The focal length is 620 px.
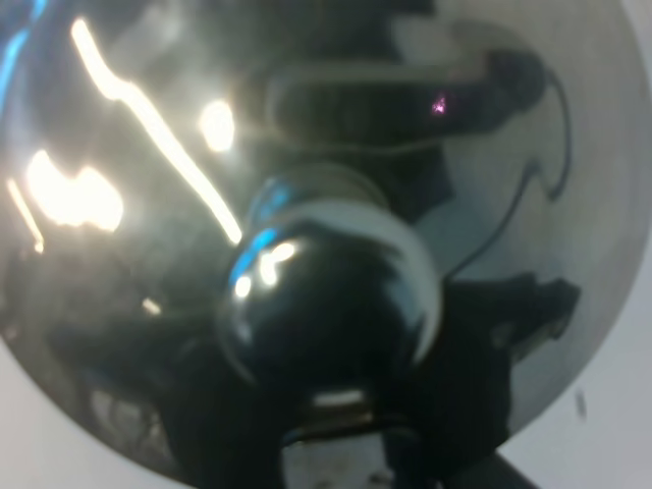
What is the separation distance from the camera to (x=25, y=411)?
301 mm

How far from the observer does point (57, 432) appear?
0.303 metres

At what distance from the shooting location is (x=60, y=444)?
30.3cm
